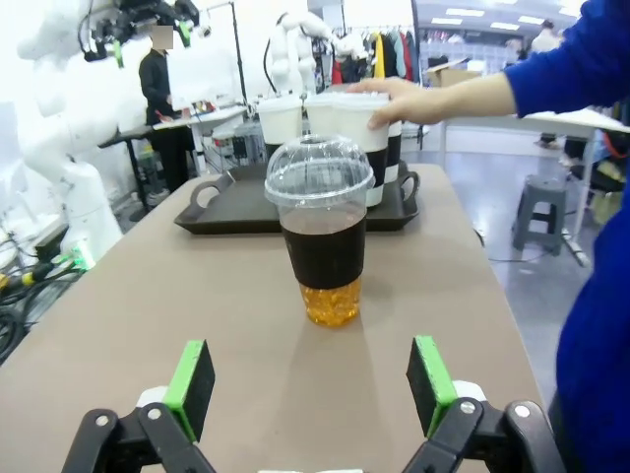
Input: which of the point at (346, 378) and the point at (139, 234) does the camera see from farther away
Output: point at (139, 234)
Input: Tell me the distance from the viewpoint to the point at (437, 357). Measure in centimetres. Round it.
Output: 12
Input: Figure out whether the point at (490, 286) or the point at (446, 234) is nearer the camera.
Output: point at (490, 286)
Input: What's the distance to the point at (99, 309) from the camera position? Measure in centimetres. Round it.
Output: 41
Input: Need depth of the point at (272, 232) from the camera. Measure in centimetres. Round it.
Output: 54
